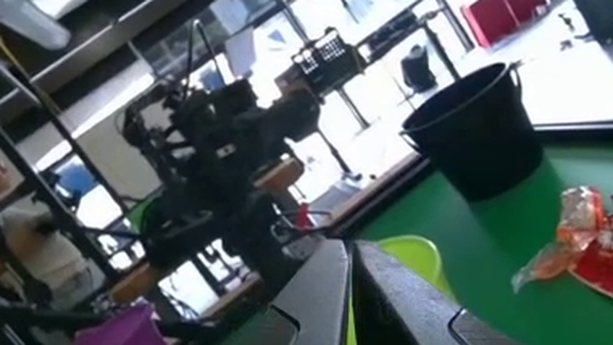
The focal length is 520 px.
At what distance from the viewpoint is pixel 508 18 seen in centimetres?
458.0

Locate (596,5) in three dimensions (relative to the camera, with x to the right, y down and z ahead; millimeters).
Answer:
(1846, -1063, 3319)

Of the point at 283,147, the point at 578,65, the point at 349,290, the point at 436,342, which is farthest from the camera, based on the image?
the point at 578,65

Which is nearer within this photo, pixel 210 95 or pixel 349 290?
pixel 349 290

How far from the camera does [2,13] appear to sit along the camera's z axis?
3182 millimetres

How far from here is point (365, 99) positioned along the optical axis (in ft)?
14.69

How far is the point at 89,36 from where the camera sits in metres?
4.44

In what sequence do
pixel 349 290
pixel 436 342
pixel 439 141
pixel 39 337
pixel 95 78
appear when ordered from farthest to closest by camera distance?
pixel 95 78, pixel 39 337, pixel 439 141, pixel 349 290, pixel 436 342

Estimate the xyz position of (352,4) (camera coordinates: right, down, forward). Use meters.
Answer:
(0.402, -1.469, 4.595)

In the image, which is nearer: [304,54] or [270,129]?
[270,129]

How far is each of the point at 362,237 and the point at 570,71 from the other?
322.3 cm

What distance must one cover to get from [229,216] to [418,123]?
29.0 cm

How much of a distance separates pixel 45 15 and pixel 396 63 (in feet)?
8.87

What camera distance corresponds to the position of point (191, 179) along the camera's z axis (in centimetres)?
73.2

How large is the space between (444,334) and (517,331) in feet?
1.16

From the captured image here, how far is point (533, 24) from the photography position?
4.48 metres

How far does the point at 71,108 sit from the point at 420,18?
3063 mm

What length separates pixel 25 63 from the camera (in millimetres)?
4095

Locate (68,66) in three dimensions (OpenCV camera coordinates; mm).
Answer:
(-1971, -874, 4353)

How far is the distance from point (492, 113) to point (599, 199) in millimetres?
158

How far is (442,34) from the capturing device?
461.7cm

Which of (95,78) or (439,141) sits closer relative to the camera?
(439,141)

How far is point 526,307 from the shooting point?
39.6 centimetres
